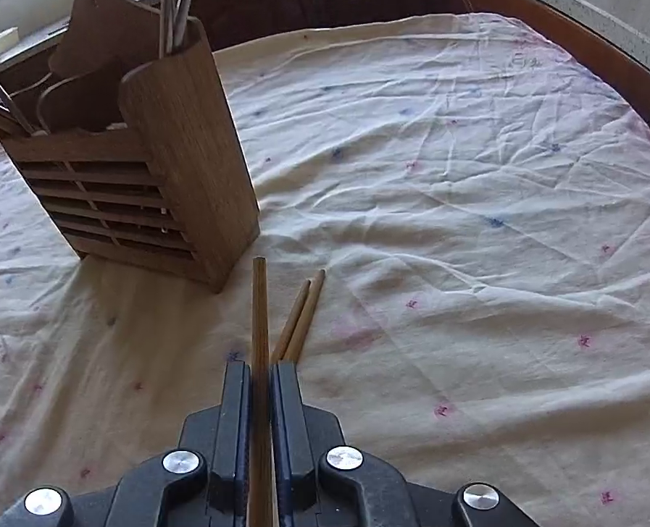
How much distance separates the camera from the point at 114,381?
225 millimetres

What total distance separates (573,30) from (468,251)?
426 millimetres

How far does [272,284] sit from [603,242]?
0.203 m

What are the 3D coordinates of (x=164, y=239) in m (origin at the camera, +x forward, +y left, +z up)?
(0.241, 0.091, 0.013)

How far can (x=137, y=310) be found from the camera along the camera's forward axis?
26.0 cm

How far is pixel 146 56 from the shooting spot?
0.718ft

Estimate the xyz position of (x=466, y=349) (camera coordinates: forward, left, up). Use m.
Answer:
(0.207, -0.069, -0.041)

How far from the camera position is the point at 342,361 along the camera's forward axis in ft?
0.707

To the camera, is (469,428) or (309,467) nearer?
(309,467)

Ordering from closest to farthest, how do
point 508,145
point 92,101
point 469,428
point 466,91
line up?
point 469,428 → point 92,101 → point 508,145 → point 466,91

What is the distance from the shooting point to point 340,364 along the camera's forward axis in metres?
0.214

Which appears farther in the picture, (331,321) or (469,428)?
(331,321)

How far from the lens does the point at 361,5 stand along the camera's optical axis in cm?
107.8

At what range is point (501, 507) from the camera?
0.064 m

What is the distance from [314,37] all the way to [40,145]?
14.48 inches

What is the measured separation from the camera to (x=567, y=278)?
0.221 metres

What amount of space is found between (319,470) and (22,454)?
217mm

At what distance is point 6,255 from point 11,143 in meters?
0.157

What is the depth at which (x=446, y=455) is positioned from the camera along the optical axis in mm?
174

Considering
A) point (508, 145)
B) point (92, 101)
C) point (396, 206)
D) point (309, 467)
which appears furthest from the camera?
point (508, 145)

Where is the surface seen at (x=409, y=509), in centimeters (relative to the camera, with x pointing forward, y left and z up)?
(6.5, -1.5, -4.0)

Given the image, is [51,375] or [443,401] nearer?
[443,401]

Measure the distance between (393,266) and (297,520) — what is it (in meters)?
0.193
